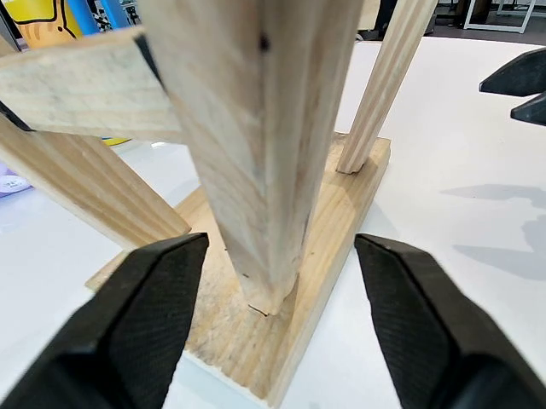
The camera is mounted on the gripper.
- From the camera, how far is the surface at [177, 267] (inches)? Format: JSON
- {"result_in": 3.1}
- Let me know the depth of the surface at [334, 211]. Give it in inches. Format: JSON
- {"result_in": 7.3}
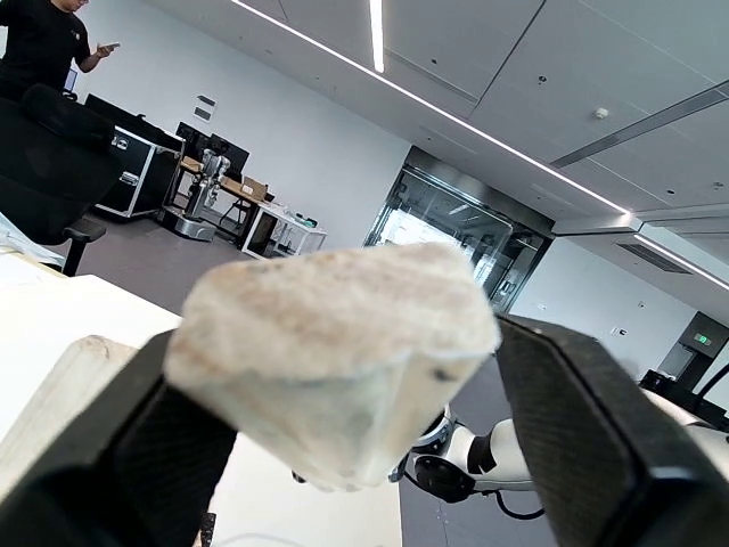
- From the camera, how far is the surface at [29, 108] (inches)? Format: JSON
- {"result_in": 50.0}
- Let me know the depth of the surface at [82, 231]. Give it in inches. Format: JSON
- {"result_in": 44.1}
